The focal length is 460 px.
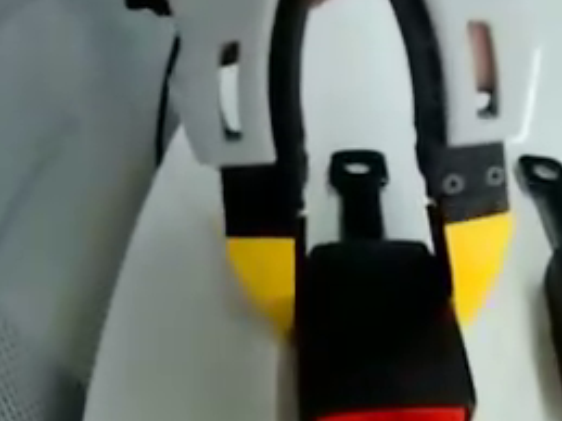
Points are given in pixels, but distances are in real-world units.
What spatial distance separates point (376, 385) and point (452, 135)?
0.073m

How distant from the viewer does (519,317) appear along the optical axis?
15.6cm

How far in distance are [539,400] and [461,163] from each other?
86mm

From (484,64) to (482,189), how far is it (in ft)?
0.125

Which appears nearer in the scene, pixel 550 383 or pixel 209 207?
pixel 550 383

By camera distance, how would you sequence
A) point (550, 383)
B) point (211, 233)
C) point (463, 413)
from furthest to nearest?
point (211, 233), point (550, 383), point (463, 413)

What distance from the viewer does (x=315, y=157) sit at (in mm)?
244

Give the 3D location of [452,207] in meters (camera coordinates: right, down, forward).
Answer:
(0.050, -0.002, 0.130)

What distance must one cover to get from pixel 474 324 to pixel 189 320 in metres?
0.110

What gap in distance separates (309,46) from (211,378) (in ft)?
0.939

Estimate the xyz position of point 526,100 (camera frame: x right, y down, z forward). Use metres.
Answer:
(0.066, -0.035, 0.115)

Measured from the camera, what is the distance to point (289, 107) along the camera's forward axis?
12.9 centimetres

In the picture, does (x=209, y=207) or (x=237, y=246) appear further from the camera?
(x=209, y=207)

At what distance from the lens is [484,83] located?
0.117 metres

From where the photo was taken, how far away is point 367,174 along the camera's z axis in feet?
0.723

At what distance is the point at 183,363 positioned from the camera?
0.163 meters

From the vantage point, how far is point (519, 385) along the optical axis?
13.6 cm

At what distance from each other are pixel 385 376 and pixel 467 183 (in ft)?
0.200

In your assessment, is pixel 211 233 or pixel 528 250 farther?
pixel 211 233

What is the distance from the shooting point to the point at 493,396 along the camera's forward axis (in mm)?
134

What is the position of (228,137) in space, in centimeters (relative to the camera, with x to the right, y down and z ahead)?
(-1.5, -2.1, 13.1)

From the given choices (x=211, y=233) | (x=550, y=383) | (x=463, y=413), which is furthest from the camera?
(x=211, y=233)

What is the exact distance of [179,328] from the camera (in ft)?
0.574
